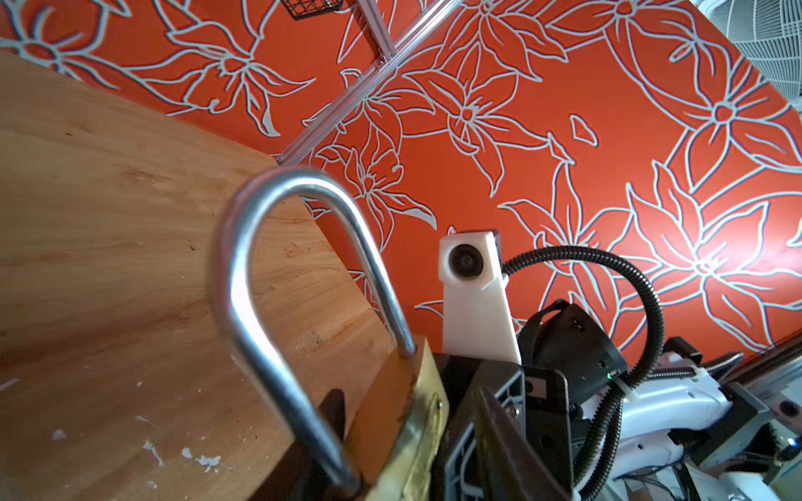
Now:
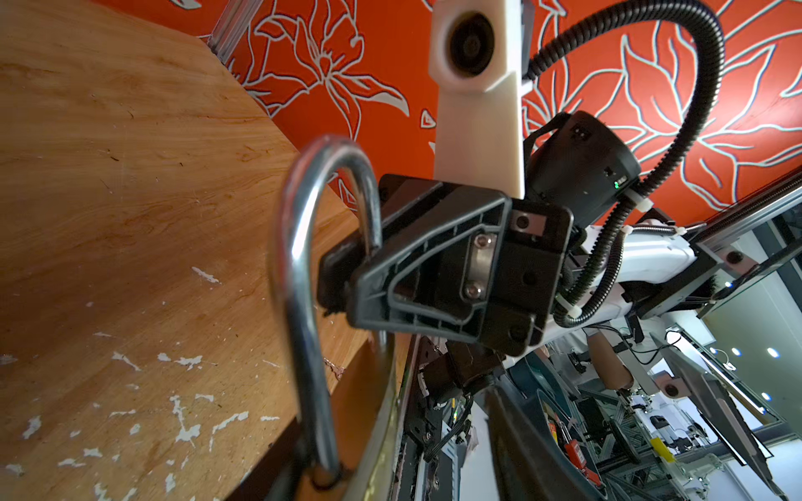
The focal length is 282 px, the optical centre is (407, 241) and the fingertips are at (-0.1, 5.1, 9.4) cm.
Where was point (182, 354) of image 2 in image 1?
[203, 452]
